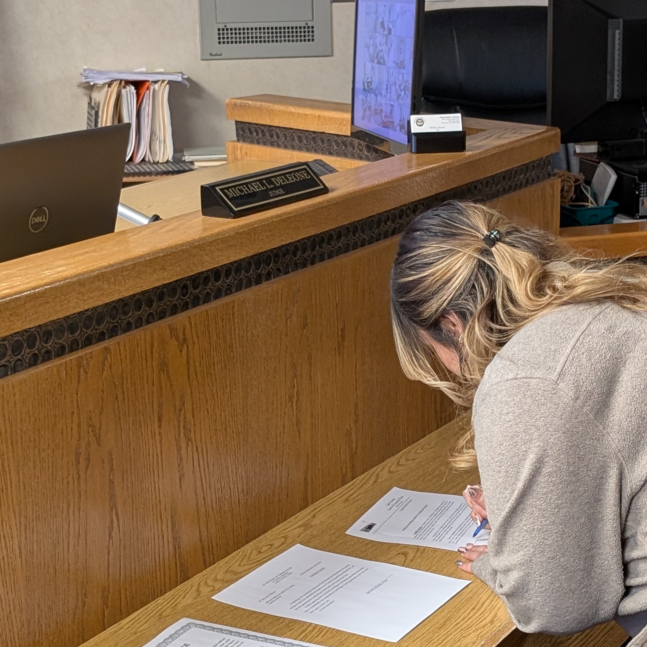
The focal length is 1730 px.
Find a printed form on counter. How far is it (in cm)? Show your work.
Pixel: (342, 591)
Edge pixels: (213, 596), (466, 585)
Span in pixels = √((466 − 213)² + (596 − 585)²) = 253 px
True span ≈ 36.5 cm
Distance from the camera = focal length × true span ÷ span in pixels = 1730 × 36.5 ÷ 253 = 249.6 cm
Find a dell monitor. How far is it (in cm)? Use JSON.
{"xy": [386, 58], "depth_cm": 321.7}
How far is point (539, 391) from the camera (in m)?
2.063
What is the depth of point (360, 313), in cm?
280.6
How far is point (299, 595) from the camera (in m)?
2.488
